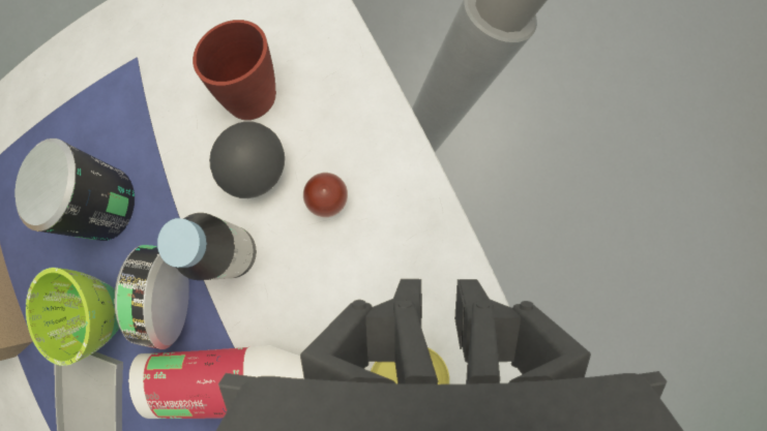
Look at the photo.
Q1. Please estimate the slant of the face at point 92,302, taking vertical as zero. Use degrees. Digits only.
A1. 3

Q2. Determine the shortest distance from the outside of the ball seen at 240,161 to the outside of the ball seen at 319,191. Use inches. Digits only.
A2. 0.9

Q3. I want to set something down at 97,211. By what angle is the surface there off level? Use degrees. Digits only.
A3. 90

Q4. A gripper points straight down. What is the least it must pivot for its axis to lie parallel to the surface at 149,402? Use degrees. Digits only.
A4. 76

